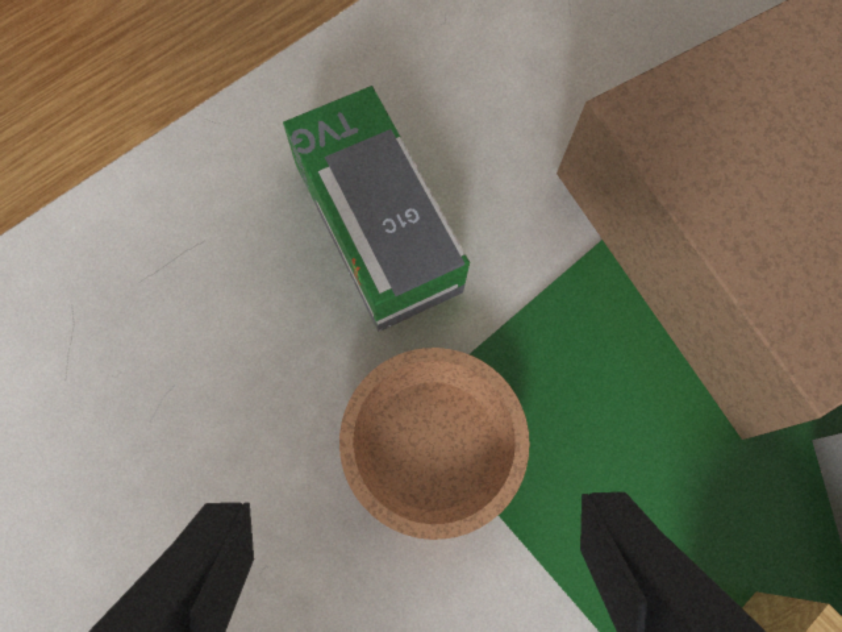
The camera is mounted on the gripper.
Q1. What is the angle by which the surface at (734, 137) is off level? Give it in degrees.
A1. Approximately 0°

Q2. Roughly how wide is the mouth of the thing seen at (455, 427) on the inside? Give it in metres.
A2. Approximately 0.06 m

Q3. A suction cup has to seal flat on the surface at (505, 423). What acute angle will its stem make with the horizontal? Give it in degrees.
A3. Approximately 19°

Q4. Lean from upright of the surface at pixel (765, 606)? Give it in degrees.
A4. Approximately 0°

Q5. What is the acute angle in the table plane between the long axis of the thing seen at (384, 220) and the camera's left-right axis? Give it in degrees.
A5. Approximately 64°

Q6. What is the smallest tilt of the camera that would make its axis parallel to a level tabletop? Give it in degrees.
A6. Approximately 73°

